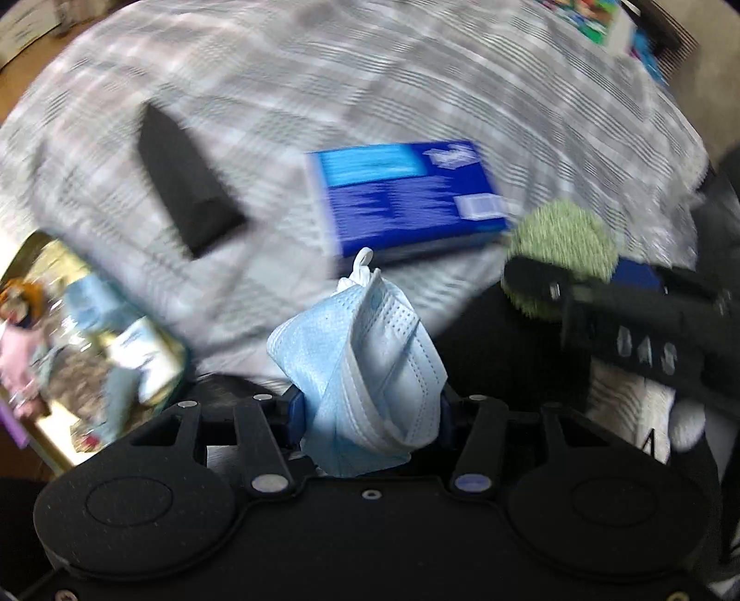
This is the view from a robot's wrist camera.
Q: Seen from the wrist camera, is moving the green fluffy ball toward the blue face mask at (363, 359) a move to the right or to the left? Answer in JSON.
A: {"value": "left"}
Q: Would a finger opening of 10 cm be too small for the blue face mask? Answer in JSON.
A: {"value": false}
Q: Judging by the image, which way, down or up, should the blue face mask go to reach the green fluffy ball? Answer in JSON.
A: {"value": "up"}
